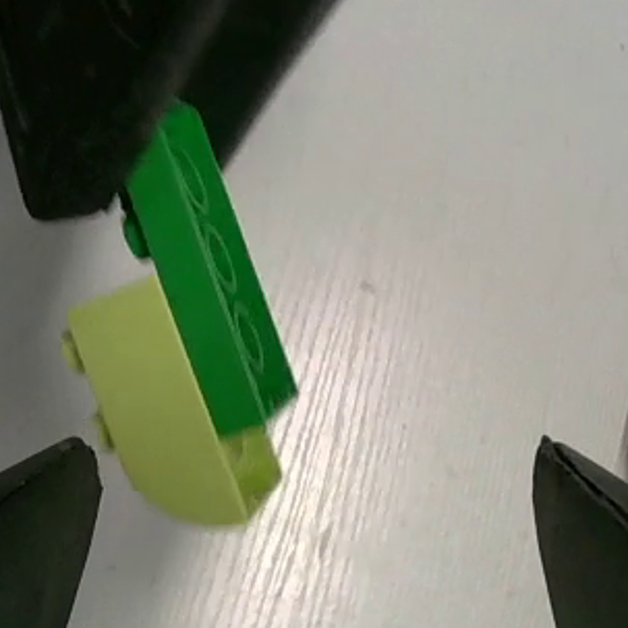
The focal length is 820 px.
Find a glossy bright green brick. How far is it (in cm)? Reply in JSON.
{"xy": [179, 224], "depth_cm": 14.3}
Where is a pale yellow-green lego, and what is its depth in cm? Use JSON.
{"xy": [204, 477], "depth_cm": 14.5}
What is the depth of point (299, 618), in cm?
31.0
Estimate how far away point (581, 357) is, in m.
0.355
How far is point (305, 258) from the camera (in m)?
0.324
